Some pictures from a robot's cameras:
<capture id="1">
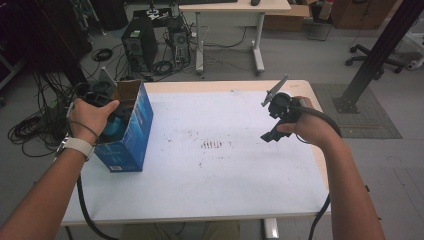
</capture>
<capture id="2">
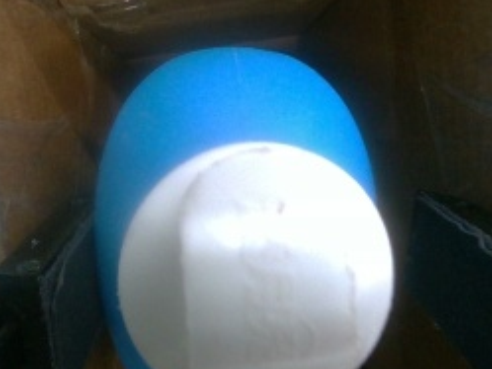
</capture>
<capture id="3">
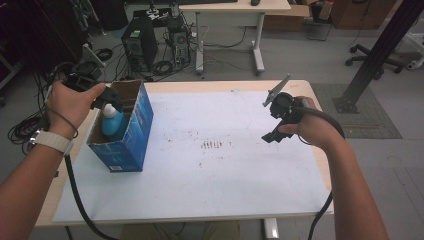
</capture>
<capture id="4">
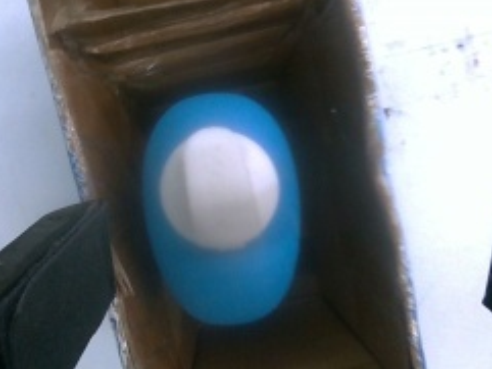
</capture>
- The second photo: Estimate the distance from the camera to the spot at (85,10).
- 13.3 cm.
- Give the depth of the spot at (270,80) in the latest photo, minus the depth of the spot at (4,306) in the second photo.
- 22.3 cm.
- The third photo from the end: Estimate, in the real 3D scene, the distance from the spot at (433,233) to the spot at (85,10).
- 11.8 cm.
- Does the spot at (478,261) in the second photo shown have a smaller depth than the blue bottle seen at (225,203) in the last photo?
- Yes.
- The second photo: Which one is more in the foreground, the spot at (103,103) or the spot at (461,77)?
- The spot at (461,77).
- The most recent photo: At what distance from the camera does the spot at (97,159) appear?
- 15.9 cm.
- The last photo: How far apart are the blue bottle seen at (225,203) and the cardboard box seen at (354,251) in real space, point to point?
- 9.5 cm.
